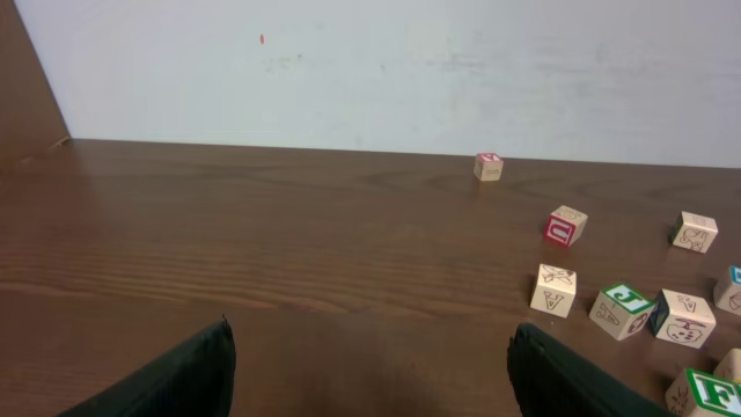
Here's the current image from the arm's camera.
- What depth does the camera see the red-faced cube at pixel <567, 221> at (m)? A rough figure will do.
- 0.39 meters
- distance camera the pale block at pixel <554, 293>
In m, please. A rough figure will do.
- 0.31 meters
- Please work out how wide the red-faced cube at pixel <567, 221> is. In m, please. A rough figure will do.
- 0.04 meters
